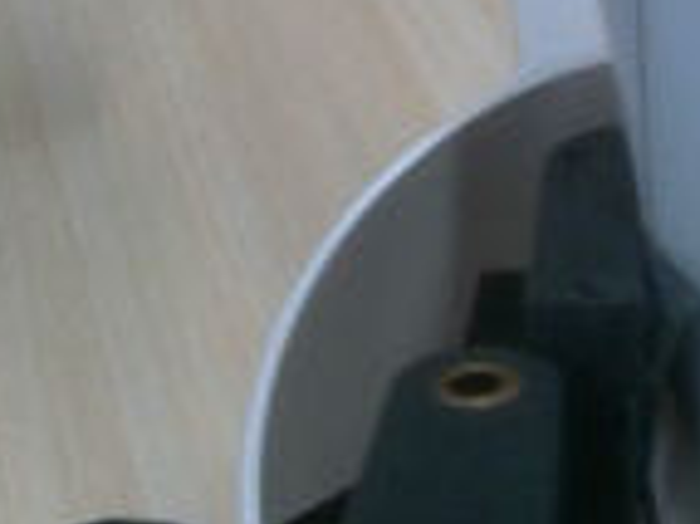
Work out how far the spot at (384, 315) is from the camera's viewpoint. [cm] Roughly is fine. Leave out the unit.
9

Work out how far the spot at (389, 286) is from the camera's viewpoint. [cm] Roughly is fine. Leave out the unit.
9

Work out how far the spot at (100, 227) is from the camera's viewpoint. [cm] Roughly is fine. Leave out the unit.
24

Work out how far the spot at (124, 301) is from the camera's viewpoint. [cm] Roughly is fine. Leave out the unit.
23

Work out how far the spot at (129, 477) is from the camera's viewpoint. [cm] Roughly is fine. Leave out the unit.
21

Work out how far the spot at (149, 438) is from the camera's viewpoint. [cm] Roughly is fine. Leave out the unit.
21

